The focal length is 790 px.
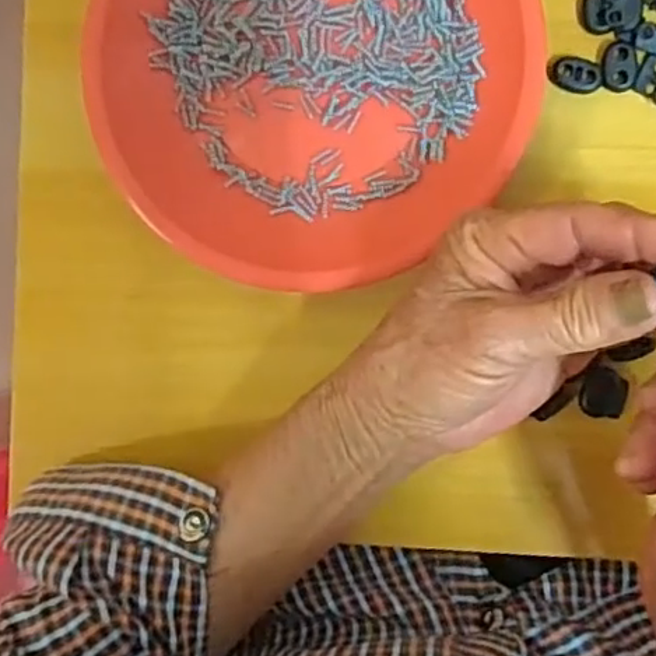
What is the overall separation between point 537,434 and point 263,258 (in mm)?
144

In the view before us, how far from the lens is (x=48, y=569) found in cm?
32.1

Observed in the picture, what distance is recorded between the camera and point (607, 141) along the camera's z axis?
1.098 ft

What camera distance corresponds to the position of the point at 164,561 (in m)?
0.331

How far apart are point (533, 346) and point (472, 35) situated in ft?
0.495

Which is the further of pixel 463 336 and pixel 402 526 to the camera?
pixel 402 526

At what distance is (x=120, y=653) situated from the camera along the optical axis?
13.09 inches

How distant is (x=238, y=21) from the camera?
348mm

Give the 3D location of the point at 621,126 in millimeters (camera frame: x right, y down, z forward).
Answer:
(129, -88, 333)

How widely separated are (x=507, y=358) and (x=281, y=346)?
0.133m

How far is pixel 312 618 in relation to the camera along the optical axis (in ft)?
1.213

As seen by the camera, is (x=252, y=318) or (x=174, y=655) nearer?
(x=174, y=655)

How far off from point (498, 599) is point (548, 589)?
0.030 m

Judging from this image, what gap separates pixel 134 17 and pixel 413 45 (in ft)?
0.410

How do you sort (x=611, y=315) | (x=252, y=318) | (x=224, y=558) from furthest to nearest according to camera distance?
(x=252, y=318), (x=224, y=558), (x=611, y=315)

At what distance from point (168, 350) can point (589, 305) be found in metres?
0.205

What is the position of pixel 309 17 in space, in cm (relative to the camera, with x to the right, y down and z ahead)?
(-0.8, -14.1, 34.5)

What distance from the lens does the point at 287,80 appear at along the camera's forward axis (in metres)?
0.350

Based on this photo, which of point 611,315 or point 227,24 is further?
point 227,24

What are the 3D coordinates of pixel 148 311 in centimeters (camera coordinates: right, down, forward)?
(-8.4, -0.9, 37.9)

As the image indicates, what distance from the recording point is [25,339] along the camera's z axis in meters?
0.390

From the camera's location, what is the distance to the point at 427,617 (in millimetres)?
359

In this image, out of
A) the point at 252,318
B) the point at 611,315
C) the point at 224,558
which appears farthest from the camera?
the point at 252,318
